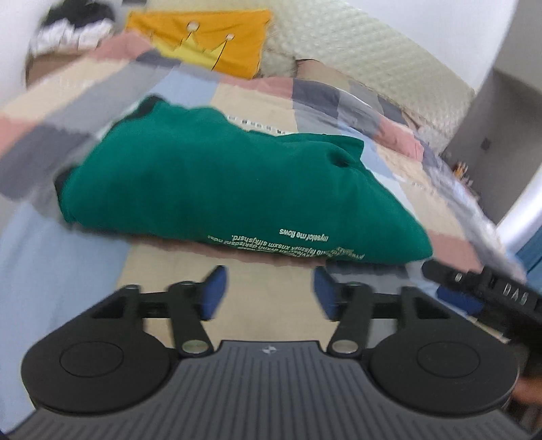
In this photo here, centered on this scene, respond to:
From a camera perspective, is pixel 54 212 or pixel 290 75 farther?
pixel 290 75

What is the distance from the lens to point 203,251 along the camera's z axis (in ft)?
0.86

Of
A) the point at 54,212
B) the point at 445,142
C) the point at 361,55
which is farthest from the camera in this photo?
the point at 445,142

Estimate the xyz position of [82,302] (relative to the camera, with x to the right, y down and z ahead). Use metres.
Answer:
(-0.169, 0.081, 0.171)

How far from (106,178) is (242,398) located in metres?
0.23

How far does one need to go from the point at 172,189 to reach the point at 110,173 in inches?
2.50

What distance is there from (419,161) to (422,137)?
527 millimetres

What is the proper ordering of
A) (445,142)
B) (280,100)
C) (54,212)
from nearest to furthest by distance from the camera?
1. (54,212)
2. (280,100)
3. (445,142)

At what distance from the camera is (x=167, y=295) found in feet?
0.29

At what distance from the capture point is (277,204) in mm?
241

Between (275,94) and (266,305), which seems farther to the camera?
(275,94)

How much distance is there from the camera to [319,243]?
0.26 m

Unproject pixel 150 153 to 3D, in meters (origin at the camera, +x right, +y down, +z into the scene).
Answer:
(-0.113, -0.055, 0.214)

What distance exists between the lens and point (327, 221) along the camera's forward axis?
0.26m

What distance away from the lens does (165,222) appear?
229 mm

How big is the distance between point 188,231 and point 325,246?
14.3cm

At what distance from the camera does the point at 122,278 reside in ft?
0.67

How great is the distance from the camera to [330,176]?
0.26 metres

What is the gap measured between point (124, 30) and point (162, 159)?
1.06 metres

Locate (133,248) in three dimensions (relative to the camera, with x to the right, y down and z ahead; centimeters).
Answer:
(-14.0, 3.7, 23.2)

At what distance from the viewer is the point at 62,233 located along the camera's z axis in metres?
0.20

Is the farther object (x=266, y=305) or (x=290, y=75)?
(x=290, y=75)

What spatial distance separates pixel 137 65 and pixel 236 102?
368 millimetres
